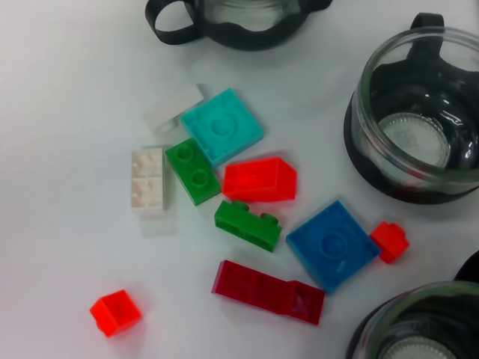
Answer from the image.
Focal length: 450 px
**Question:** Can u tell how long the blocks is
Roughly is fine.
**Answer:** 3 cm

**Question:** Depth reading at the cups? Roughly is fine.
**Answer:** 24 cm

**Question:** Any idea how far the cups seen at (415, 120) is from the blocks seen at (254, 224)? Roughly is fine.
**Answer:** 10 cm

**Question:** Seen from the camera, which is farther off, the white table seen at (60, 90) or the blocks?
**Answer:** the white table

